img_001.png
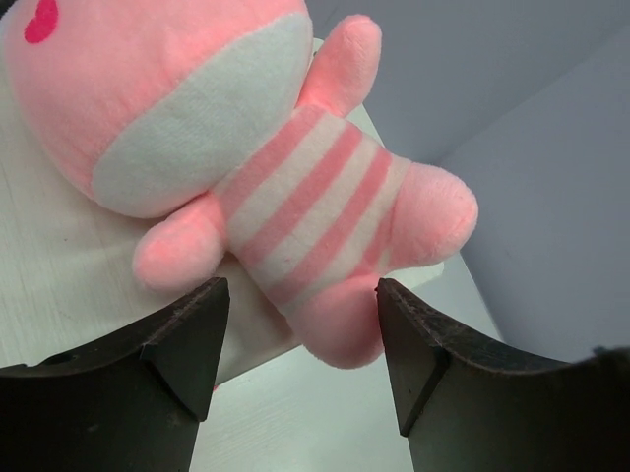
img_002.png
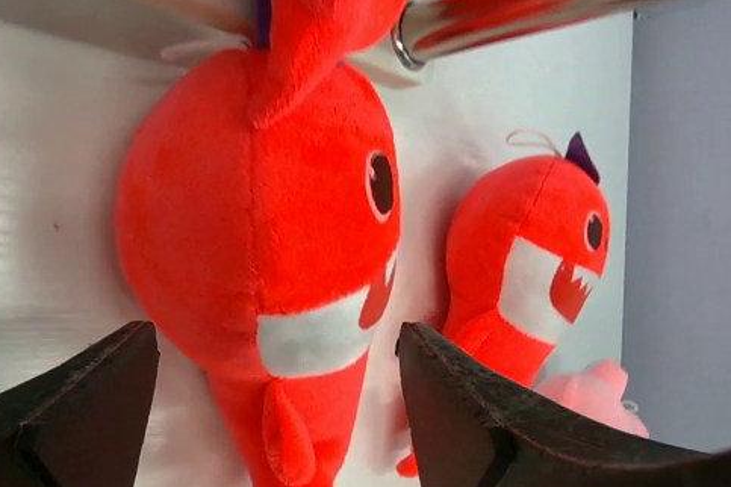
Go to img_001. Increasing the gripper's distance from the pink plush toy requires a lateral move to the right.
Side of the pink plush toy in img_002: right.
